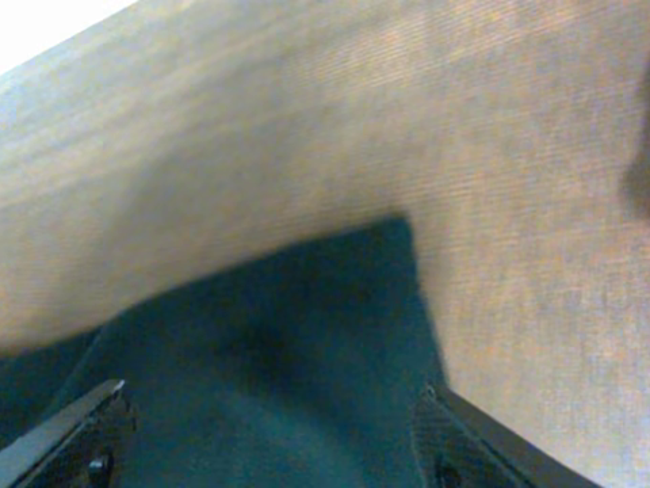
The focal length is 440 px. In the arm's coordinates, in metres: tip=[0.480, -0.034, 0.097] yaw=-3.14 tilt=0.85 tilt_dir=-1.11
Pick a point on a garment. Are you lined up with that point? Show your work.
Garment: pixel (274, 361)
Spot straight below the gripper: (383, 394)
Error right in the picture ≈ -0.051 m
Error up in the picture ≈ 0.014 m
Picture right, in the arm's axes = (cos(yaw), sin(yaw)) = (cos(-3.14), sin(-3.14)) = (-1.000, -0.002)
Picture up, in the arm's axes = (-sin(yaw), cos(yaw)) = (0.002, -1.000)
Move = error right × picture right + error up × picture up = -0.051 × (-1.000, -0.002) + 0.014 × (0.002, -1.000) = (0.051, -0.014) m
Goal = tip + move = (0.480, -0.034) + (0.051, -0.014) = (0.531, -0.048) m
Length of the move = √(0.051² + (-0.014)²) = 0.053 m
Lined up (within 0.02 m)? 0.053 ≥ 0.02, so no
